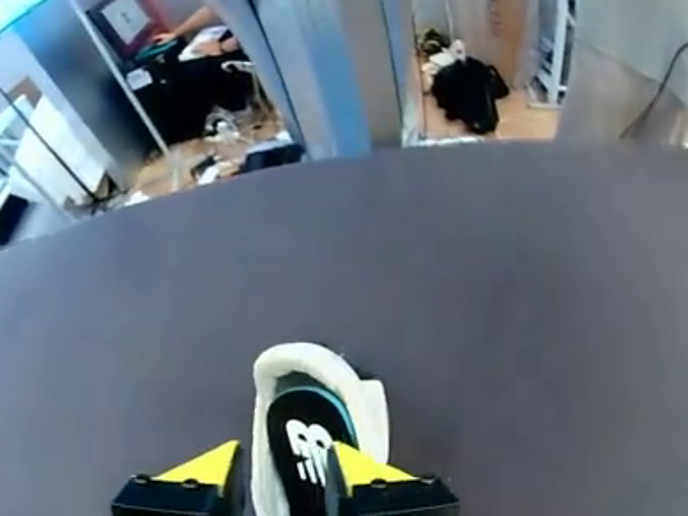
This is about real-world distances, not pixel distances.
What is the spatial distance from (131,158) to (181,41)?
2.414ft

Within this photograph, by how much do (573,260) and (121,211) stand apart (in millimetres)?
620

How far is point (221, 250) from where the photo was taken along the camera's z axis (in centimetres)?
42.3

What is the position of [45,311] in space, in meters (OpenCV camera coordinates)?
(-0.445, 0.069, 0.426)

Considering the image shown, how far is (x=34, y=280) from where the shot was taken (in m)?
0.475

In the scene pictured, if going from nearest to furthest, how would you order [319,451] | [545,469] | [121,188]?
[319,451], [545,469], [121,188]

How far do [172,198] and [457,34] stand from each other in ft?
6.905

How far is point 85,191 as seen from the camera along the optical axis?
1.572 metres

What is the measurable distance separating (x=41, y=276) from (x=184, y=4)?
76.93 inches

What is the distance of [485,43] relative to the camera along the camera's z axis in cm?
163.7

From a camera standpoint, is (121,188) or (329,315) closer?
(329,315)

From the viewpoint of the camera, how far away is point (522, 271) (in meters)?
0.342

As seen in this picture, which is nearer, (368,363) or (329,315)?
(368,363)

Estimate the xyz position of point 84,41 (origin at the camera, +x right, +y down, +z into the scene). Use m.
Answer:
(-1.191, -1.128, 1.276)

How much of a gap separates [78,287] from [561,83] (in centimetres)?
214.9

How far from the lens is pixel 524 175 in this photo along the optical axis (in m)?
0.413

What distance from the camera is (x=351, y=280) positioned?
36.9 centimetres

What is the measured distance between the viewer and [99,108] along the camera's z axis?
1529mm

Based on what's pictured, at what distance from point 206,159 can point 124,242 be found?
149.6 cm

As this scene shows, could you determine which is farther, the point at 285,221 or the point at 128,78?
the point at 128,78

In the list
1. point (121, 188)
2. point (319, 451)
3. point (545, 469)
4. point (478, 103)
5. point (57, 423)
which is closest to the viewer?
point (319, 451)

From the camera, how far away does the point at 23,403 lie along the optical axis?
13.30 inches

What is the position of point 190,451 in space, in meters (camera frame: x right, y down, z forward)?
(-0.137, 0.176, 0.288)
